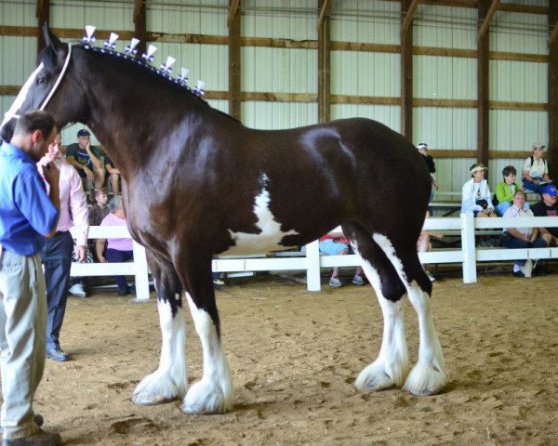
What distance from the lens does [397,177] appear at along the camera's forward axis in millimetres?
4016

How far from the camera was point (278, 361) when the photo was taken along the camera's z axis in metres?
4.74

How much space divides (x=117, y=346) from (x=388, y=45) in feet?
32.5

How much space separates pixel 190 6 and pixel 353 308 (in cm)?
757

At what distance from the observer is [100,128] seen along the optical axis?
3.74 metres

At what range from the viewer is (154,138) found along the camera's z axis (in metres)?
3.69

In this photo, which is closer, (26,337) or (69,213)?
(26,337)

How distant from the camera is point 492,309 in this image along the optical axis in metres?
6.81

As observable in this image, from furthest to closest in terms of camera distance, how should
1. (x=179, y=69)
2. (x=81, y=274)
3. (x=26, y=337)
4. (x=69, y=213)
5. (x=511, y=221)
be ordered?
(x=179, y=69) → (x=511, y=221) → (x=81, y=274) → (x=69, y=213) → (x=26, y=337)

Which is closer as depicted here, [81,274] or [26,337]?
[26,337]

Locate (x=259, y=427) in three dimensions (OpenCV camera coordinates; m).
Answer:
(-0.10, 1.04, 3.34)

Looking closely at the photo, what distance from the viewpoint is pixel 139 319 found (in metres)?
6.70

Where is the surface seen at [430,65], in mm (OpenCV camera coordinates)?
(3145, -3280, 13664)

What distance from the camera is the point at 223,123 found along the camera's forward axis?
149 inches

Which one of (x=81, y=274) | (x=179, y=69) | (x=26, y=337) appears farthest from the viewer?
(x=179, y=69)

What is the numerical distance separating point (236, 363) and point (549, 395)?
2.07 m

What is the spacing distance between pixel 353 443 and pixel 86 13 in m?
10.5

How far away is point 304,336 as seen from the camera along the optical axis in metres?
5.61

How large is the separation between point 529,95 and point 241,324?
35.0ft

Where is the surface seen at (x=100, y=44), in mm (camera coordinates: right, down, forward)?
(-3161, -3178, 11656)

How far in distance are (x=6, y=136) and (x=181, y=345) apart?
154 cm

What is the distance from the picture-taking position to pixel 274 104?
12734 millimetres

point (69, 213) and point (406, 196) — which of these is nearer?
point (406, 196)
